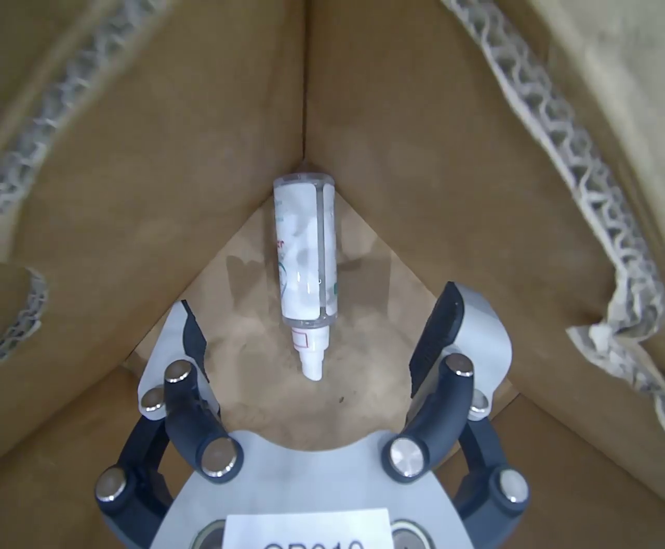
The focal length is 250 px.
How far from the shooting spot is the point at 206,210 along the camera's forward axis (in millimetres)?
129

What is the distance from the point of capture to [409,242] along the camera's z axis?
0.541 feet

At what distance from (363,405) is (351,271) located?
0.385ft

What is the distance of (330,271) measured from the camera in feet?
0.536

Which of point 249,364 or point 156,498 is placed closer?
point 156,498

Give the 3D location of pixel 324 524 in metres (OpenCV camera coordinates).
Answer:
(-0.001, 0.051, 0.048)

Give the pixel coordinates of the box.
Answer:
[130, 182]

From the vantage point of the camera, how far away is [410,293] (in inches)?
7.97

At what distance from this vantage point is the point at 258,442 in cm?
6.1

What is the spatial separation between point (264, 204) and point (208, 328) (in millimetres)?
106

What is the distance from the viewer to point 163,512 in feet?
0.198

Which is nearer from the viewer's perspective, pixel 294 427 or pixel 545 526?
pixel 545 526

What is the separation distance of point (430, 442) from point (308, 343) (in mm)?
117

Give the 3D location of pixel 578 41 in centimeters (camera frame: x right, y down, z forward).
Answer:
(4.8, -4.4, 4.1)

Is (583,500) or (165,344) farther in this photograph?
(583,500)

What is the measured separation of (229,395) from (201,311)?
74 millimetres

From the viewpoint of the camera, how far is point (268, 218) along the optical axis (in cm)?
18.9

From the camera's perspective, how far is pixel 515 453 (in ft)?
0.607
